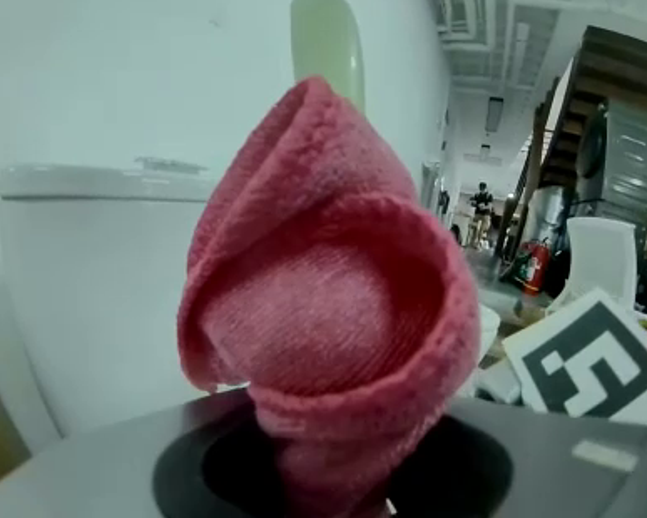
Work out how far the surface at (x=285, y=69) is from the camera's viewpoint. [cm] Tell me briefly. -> Along the camera's viewing axis, the surface at (x=285, y=69) is 59.0 cm out.
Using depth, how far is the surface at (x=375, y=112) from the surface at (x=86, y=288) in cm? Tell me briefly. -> The estimated distance from the surface at (x=86, y=288) to the surface at (x=375, y=112) is 130.1 cm.
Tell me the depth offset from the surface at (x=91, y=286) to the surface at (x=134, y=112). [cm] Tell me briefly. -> The surface at (x=134, y=112) is farther from the camera than the surface at (x=91, y=286) by 14.7 cm.
